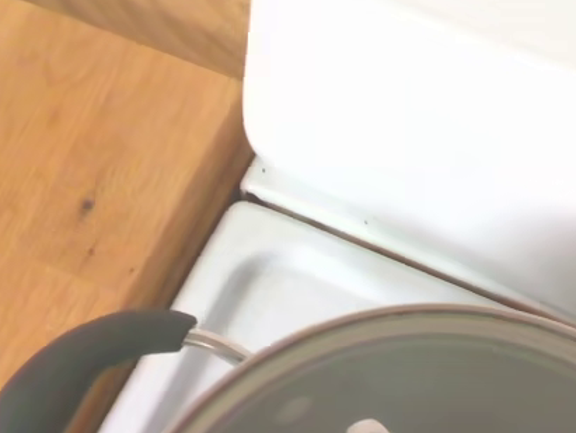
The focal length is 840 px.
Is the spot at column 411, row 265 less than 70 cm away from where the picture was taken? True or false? True.
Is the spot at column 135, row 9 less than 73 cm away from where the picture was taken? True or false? True.
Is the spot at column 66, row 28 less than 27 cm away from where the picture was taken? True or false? False.
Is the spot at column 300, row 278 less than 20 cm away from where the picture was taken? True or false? False.
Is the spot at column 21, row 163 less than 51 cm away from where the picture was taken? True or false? True.
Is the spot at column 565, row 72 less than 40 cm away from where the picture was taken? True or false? True.
